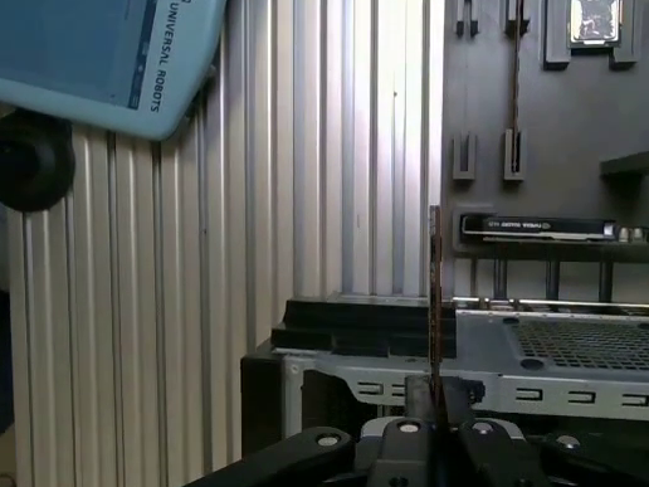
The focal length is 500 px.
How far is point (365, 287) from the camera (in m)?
0.390
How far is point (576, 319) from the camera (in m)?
0.319
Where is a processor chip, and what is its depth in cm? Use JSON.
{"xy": [594, 14], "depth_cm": 34.3}
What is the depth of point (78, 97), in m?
0.372
